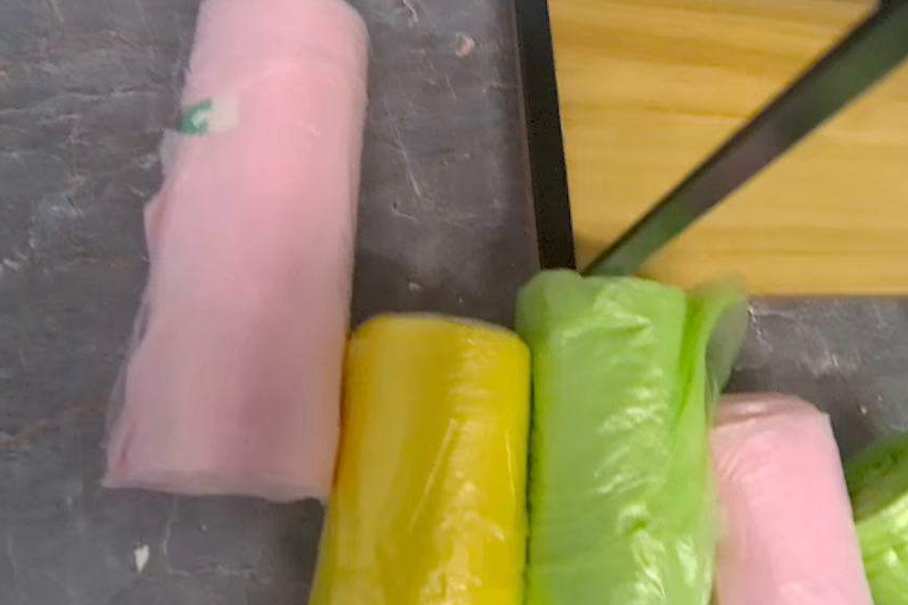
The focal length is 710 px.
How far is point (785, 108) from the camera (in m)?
0.12
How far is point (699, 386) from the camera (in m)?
0.20
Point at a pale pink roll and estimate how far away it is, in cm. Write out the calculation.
Position in the image: (228, 393)
Edge pixels: (146, 228), (353, 249)
Size in the image = √((353 - 146)² + (249 - 228)²) = 208 px
Real size ≈ 5.4 cm
Distance from the camera = focal length × real size / size in the image = 710 × 5.4 / 208 = 18.4 cm
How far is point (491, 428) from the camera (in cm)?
18.9
